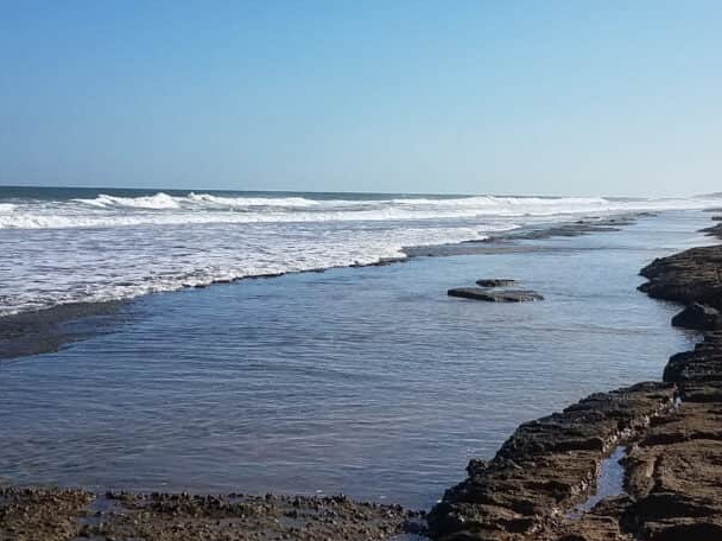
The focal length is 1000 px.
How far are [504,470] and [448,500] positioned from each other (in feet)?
2.08

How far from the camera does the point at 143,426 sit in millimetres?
8866

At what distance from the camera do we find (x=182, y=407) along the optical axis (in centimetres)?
961

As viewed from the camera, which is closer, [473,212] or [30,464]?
[30,464]

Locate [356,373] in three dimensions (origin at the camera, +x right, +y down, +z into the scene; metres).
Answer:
(-0.02, 1.11, 11.08)

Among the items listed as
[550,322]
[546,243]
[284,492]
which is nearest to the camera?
[284,492]

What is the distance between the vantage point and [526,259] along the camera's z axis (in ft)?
90.4

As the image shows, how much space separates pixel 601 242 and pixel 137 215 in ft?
95.8

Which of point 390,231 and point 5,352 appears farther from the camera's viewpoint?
point 390,231

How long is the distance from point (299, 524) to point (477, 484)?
1165 mm

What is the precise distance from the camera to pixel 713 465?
6634 mm

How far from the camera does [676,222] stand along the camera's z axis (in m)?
56.2

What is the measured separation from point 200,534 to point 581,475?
253 centimetres

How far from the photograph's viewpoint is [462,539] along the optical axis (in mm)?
5600

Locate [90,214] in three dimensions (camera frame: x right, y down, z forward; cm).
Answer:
(-1407, -307, 5499)

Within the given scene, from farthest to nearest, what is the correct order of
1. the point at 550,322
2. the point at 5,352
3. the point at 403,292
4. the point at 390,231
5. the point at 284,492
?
1. the point at 390,231
2. the point at 403,292
3. the point at 550,322
4. the point at 5,352
5. the point at 284,492

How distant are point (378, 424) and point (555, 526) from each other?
10.3ft

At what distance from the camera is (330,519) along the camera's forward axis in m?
6.34

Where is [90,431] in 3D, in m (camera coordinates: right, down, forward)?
(-2.19, 1.31, 8.71)

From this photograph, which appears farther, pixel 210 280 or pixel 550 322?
pixel 210 280

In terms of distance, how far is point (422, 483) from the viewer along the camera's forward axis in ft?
23.3

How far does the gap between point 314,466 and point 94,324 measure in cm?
806

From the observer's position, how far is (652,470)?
264 inches
